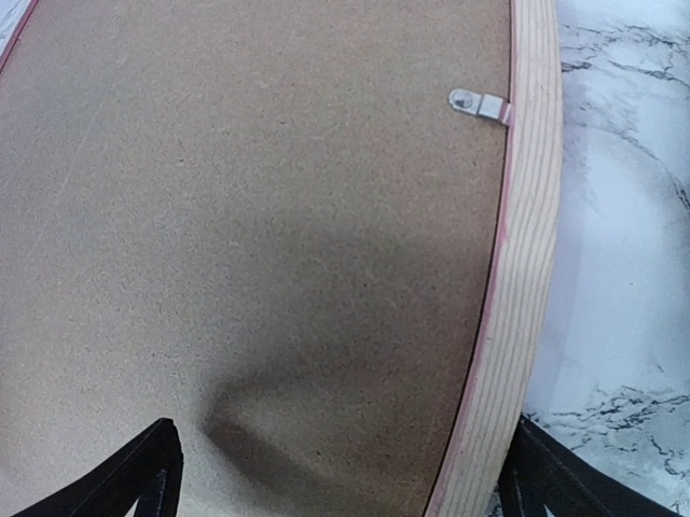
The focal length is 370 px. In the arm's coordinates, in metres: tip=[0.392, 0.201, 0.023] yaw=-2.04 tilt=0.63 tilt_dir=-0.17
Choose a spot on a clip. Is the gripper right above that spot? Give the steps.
Clip: at (477, 105)
Going straight down, the gripper lands at: (343, 438)
Error right in the picture ~ 0.044 m
Error up in the picture ~ 0.099 m
Picture right, in the arm's axes = (cos(yaw), sin(yaw)) = (cos(-2.04), sin(-2.04)) = (-0.452, -0.892)
Picture up, in the arm's axes = (-sin(yaw), cos(yaw)) = (0.892, -0.452)
Move = error right * picture right + error up * picture up = 0.044 * (-0.452, -0.892) + 0.099 * (0.892, -0.452) = (0.068, -0.084) m
Target = tip + move = (0.392, 0.201) + (0.068, -0.084) = (0.460, 0.117) m
Length of the move = sqrt(0.068**2 + (-0.084)**2) = 0.108 m
Lined up (within 0.02 m)? 0.108 >= 0.02, so no
